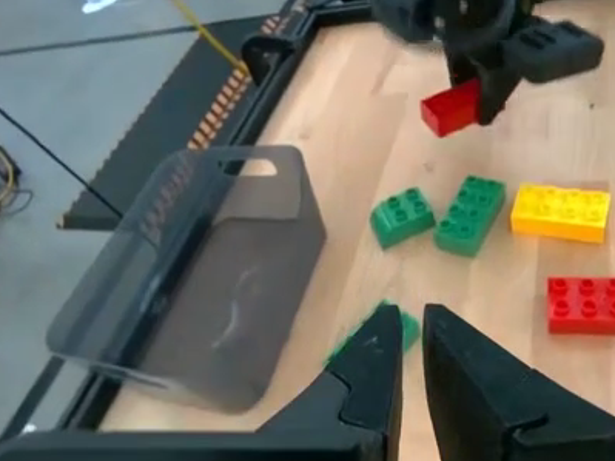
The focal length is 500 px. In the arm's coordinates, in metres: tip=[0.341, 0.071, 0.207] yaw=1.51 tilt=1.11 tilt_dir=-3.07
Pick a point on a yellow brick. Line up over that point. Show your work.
Yellow brick: at (558, 211)
Spot straight below the gripper: below the image
Gap right in the image ≈ 0.085 m
Gap up in the image ≈ 0.200 m
Image right, in the arm's axes = (cos(yaw), sin(yaw)) = (cos(1.51), sin(1.51)) = (0.061, 0.998)
Image up, in the arm's axes = (-sin(yaw), cos(yaw)) = (-0.998, 0.061)
Move = gap right × image right + gap up × image up = 0.085 × (0.061, 0.998) + 0.200 × (-0.998, 0.061) = (-0.194, 0.097) m
New position = tip + move = (0.341, 0.071) + (-0.194, 0.097) = (0.147, 0.168) m
Distance to move = √((-0.194)² + 0.097²) = 0.217 m
Lined up before moving (within 0.02 m)? 0.217 ≥ 0.02, so no
